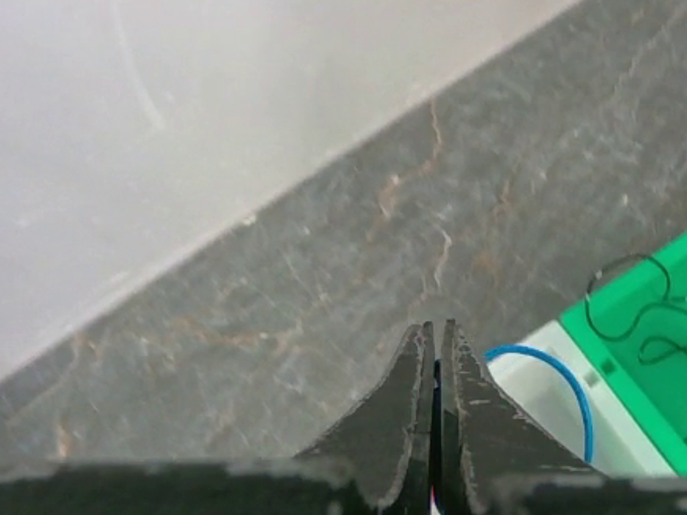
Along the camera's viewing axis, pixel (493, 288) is 43.4 centimeters out.
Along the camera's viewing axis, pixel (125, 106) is 40.3 centimeters out.
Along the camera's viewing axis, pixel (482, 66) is 52.0 centimeters out.
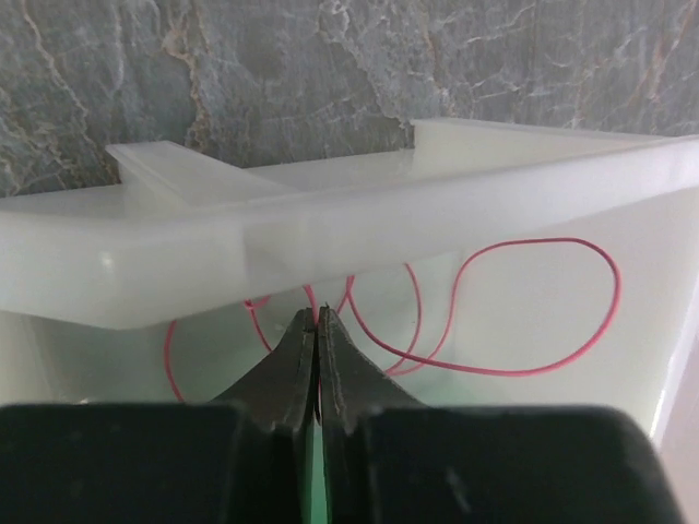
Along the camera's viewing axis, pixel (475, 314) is 18.7 centimeters out.
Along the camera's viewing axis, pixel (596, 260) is 13.9 centimeters out.
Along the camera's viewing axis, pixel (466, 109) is 16.9 centimeters out.
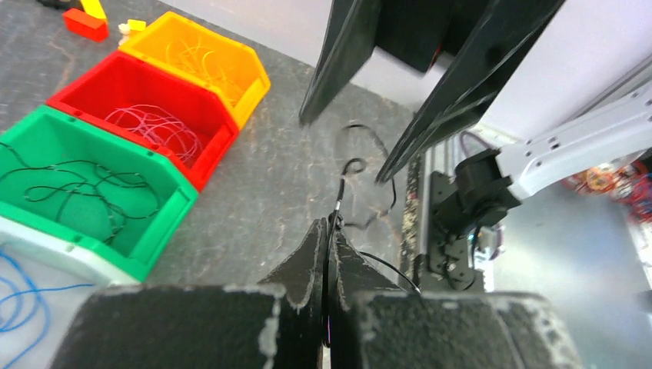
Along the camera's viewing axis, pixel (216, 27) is 64.4 centimeters out.
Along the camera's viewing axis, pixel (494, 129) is 75.1 centimeters out.
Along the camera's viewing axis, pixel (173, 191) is 39.6 centimeters out.
